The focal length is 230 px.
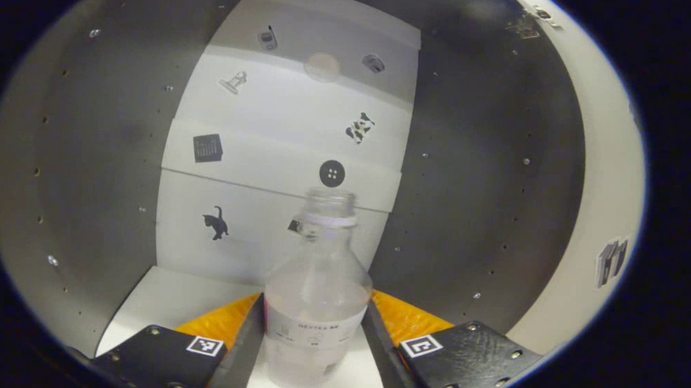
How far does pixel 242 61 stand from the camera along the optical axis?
23.8 centimetres

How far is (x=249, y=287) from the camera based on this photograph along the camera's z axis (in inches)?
11.34

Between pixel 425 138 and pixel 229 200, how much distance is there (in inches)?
12.23

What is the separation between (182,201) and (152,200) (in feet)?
0.14

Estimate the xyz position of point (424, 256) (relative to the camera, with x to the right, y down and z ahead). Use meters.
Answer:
(0.109, 0.097, 0.279)

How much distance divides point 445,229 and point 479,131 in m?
0.14

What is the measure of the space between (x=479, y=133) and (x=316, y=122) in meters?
0.22

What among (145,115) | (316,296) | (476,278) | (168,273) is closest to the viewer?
(316,296)

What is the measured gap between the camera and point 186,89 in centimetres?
21.3

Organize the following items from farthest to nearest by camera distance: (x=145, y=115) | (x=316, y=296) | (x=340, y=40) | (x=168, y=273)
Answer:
(x=340, y=40), (x=168, y=273), (x=145, y=115), (x=316, y=296)

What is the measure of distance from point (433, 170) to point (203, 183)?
32.1 centimetres

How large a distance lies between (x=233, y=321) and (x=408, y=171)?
0.33 meters

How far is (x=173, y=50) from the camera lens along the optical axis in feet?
0.43

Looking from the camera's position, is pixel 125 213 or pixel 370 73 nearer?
pixel 125 213

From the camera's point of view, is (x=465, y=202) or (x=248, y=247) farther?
(x=248, y=247)

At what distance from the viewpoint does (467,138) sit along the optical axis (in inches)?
9.79

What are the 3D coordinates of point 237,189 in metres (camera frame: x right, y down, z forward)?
(-0.144, -0.006, 0.272)

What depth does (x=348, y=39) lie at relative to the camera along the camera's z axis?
0.970 ft

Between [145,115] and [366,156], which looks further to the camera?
[366,156]

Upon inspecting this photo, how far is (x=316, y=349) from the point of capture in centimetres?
9.8

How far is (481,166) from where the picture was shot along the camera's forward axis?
22.5 centimetres

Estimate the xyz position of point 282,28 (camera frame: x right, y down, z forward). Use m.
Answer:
(-0.088, -0.301, 0.249)

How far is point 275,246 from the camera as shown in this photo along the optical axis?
0.31 meters
